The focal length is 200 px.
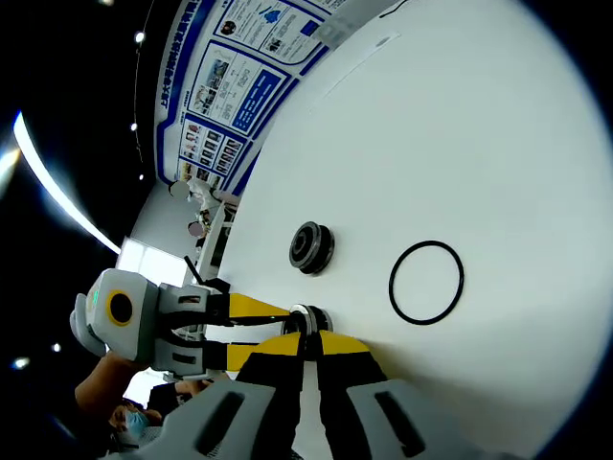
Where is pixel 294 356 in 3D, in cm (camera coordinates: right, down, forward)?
(-0.7, 5.3, 7.9)

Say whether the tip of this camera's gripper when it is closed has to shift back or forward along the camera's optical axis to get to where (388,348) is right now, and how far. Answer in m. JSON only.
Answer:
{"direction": "back", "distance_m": 0.034}

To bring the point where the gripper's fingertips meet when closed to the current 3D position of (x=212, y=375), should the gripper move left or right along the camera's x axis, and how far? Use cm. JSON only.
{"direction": "left", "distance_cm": 7.7}

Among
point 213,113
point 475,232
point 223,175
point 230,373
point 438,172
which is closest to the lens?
point 475,232

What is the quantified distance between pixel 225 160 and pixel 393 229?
3444 millimetres

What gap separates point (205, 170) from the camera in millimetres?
3197

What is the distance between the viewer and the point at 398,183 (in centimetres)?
12.8

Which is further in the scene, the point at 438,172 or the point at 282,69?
the point at 282,69

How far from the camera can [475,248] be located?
7.2 cm

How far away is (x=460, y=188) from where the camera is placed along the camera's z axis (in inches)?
3.41

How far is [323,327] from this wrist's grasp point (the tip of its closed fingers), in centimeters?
0.6

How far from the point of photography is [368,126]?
18.7 cm

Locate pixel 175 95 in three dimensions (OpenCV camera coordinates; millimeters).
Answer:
(-1801, -1899, 1752)

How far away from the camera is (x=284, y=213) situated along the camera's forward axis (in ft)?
0.94

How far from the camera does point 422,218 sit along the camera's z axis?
0.340ft

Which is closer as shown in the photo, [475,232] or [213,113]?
[475,232]

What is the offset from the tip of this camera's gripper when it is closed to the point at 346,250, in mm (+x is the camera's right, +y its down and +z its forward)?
(23, -52, 25)

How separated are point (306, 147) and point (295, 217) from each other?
5.91 inches

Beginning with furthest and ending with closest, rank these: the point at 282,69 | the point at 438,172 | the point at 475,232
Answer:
1. the point at 282,69
2. the point at 438,172
3. the point at 475,232

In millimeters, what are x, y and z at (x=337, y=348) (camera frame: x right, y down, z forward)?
(13, 53, 86)

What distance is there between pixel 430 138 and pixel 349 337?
5.50 inches

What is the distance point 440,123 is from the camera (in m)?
0.11

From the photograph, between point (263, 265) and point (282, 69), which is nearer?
point (263, 265)

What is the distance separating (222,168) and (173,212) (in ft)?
5.18

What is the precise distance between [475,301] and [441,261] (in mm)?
29

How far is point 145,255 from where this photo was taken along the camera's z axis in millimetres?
3061

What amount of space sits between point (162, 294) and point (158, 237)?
4.33m
